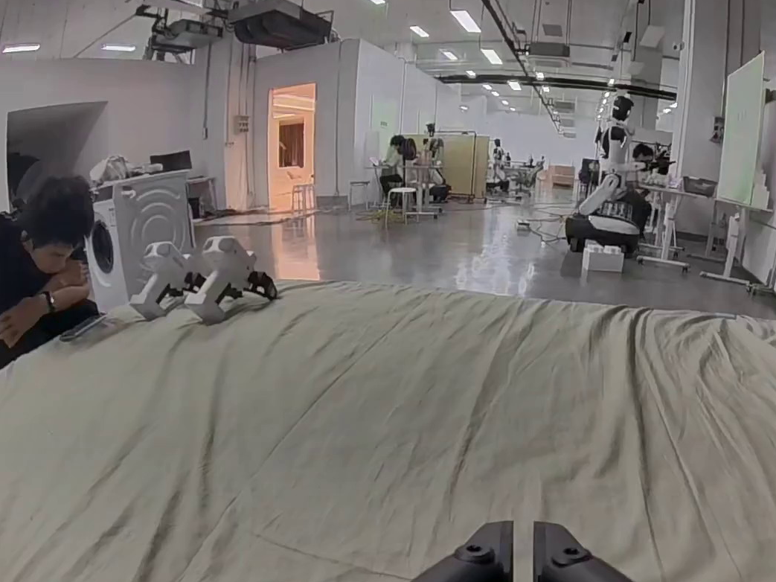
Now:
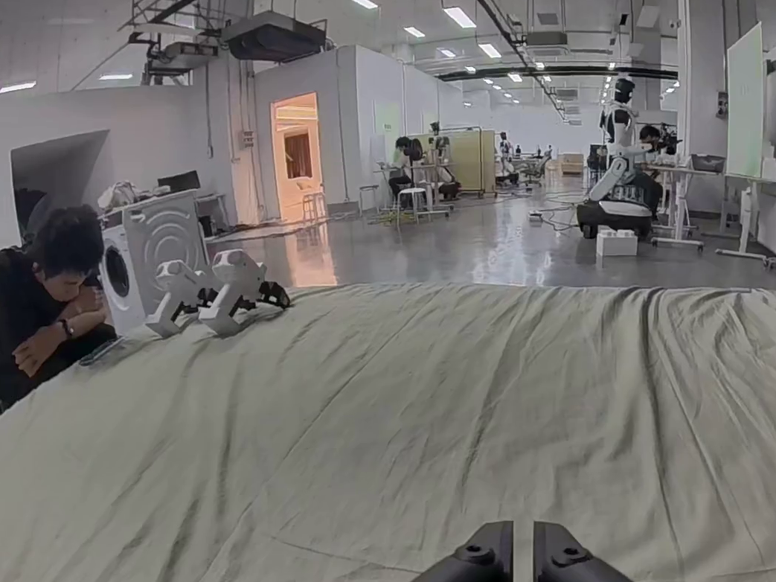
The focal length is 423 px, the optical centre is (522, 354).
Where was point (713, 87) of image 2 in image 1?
[710, 111]
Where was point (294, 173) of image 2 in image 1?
[286, 161]
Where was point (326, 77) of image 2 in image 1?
[327, 68]
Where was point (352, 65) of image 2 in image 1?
[354, 58]
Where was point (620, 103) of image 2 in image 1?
[617, 120]
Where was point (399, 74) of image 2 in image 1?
[400, 71]
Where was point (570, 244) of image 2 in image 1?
[555, 256]
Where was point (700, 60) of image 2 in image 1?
[700, 84]
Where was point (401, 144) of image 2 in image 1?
[395, 142]
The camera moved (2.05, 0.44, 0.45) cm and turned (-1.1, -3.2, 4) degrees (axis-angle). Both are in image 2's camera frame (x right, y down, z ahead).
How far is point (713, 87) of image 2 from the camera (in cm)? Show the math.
Match in image 1: (710, 111)
Lens distortion: too large to triangulate
Estimated depth ≈ 441.2 cm
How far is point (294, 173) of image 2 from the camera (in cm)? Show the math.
Match in image 1: (286, 161)
Lens distortion: too large to triangulate
Estimated depth ≈ 624.3 cm
